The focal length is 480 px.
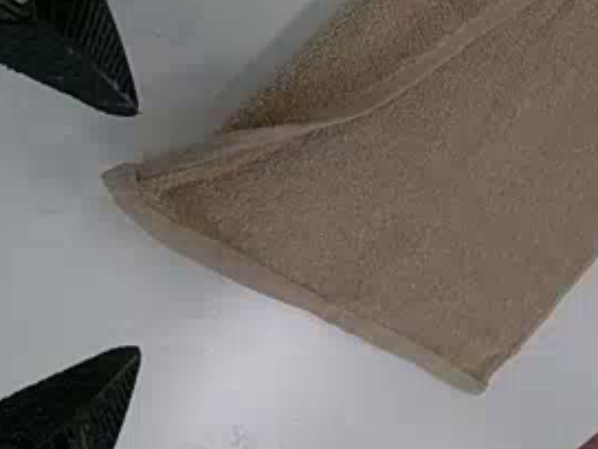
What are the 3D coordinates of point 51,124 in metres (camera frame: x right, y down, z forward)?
(-0.116, -0.047, 0.232)

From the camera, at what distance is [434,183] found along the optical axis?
1.031 ft

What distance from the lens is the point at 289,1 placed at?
24.7cm

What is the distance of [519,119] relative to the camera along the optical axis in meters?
0.32

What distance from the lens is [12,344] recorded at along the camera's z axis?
0.27 meters

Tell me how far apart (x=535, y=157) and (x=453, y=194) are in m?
0.07

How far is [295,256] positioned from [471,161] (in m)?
0.13

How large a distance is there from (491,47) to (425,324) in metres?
0.20

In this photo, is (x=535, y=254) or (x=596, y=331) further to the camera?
(x=596, y=331)

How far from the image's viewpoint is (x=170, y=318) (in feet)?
0.94

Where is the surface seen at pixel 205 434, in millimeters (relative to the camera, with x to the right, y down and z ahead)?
(-63, 143, 326)

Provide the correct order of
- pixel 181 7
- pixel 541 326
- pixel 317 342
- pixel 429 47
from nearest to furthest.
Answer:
pixel 181 7
pixel 429 47
pixel 317 342
pixel 541 326

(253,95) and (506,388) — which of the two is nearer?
(253,95)

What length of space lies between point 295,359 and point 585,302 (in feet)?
0.82

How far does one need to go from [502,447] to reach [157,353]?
1.089 ft

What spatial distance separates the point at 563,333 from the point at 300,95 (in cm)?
30.3

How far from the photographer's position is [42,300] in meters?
0.26

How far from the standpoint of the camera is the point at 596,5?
0.30 metres

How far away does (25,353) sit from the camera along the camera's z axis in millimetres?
272

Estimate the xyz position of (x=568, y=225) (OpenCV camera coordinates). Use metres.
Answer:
(0.202, 0.001, 0.346)

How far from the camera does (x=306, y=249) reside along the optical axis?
0.31 metres

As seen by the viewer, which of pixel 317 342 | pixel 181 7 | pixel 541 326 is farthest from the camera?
pixel 541 326

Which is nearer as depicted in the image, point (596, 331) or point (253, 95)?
point (253, 95)
